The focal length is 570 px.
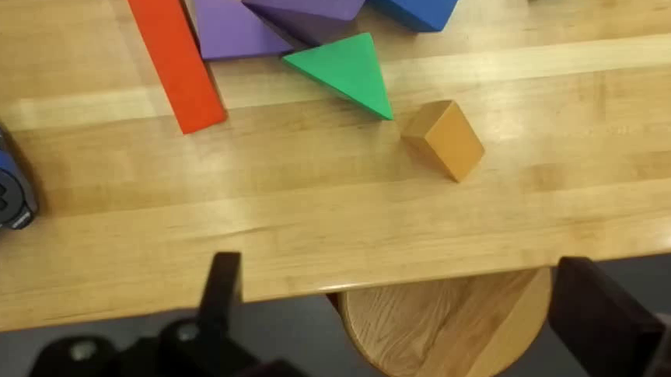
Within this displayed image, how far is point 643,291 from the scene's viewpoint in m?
1.712

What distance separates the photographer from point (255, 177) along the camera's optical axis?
0.502 meters

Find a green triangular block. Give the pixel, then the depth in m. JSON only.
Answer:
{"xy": [348, 74], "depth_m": 0.465}

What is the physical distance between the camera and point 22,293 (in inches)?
19.13

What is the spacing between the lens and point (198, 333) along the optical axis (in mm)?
111

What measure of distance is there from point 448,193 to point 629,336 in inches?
16.04

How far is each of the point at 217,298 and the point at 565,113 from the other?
0.483m

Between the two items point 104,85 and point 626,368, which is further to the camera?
point 104,85

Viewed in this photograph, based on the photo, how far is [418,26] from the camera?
485 millimetres

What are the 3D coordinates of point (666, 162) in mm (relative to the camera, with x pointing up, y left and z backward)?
(23, -310, -561)

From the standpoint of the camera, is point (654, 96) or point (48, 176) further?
point (654, 96)

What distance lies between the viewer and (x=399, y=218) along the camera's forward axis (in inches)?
20.86

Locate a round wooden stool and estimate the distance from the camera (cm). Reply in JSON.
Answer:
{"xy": [450, 329], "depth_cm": 89.1}

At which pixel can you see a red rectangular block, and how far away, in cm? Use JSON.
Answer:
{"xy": [169, 34], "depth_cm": 44.1}

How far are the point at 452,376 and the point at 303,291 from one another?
1.563 ft

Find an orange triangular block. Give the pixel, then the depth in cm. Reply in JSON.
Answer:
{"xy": [452, 141], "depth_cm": 47.6}

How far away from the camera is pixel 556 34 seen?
526 millimetres

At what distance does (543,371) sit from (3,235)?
1.595m

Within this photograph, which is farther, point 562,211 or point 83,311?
point 562,211

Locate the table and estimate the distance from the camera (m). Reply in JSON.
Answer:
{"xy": [653, 166], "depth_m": 0.560}

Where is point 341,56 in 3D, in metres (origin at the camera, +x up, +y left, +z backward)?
(0.105, -0.004, -0.462)

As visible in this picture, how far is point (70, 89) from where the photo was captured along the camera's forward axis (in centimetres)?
46.8
